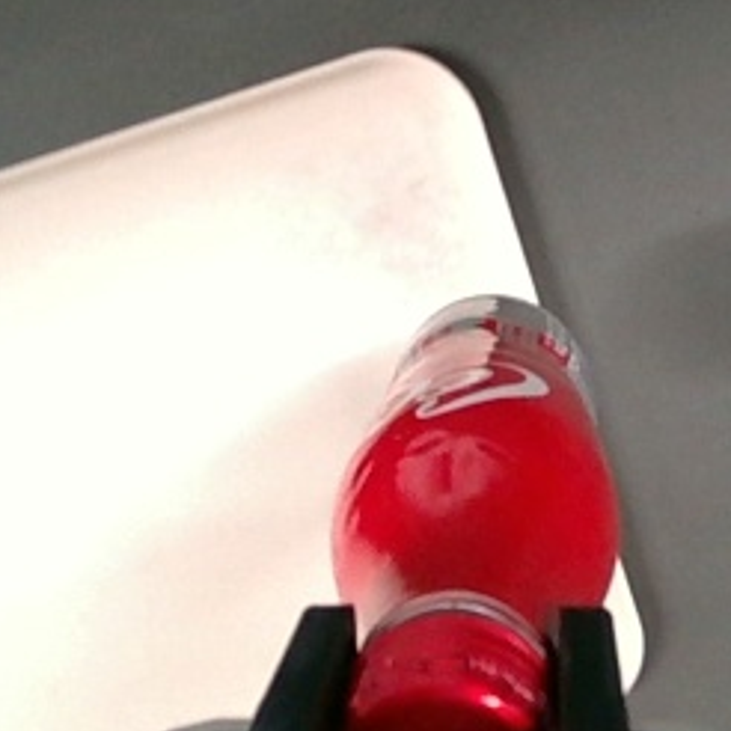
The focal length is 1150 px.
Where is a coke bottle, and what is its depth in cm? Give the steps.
Location: (476, 515)
Opposite edges: (340, 589), (604, 589)
Span in the image = 604 − 340 = 264 px
Actual span ≈ 4.2 cm
Distance from the camera = focal length × actual span / span in the image = 1150 × 4.2 / 264 = 18.3 cm
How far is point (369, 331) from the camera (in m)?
0.421
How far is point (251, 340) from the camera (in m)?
0.426
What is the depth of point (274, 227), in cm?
41.7
